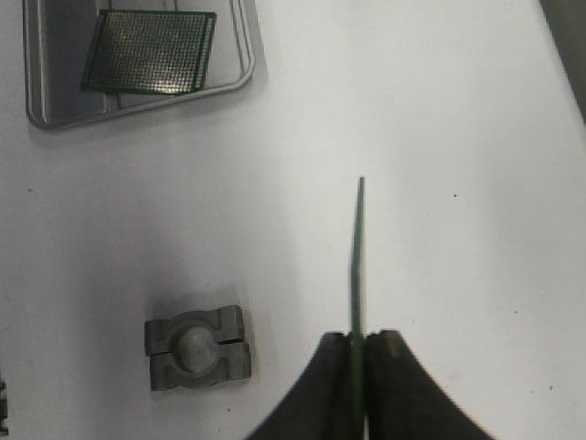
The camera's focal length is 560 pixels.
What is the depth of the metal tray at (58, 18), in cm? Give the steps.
Physical span: about 14.6 cm
Opposite edges: (25, 61), (252, 55)
Span in the image = sqrt((252 - 25)^2 + (61 - 55)^2) = 227 px
Depth = focal length * physical span / span in the image = 560 * 14.6 / 227 = 36.0 cm
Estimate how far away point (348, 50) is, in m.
0.35
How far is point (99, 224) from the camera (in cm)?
33.5
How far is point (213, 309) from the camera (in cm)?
31.5
